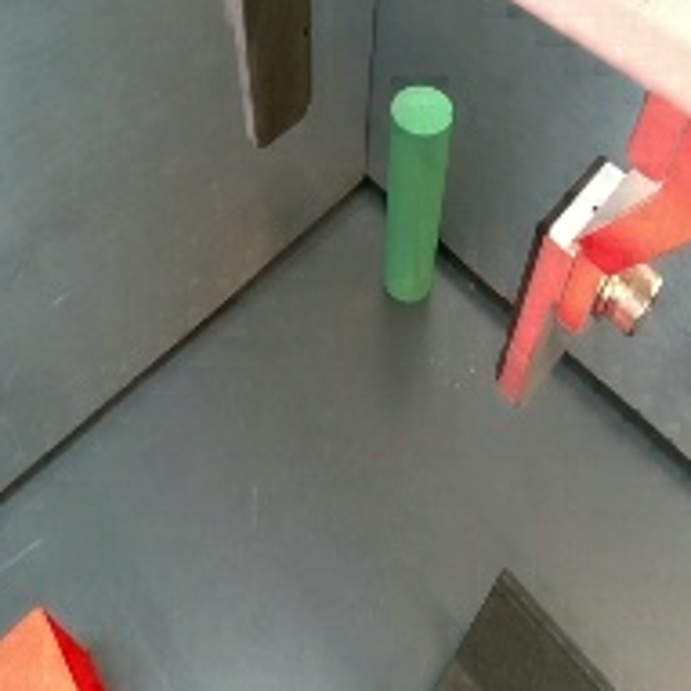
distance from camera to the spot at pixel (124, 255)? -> 0.328 m
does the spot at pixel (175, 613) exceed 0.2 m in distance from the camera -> Yes
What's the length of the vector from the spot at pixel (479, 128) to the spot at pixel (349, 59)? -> 0.102 m
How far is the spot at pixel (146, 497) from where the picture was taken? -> 0.307 m
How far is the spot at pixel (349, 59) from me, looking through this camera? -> 0.399 m
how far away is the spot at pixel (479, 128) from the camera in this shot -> 0.365 m
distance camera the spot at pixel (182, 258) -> 0.345 m
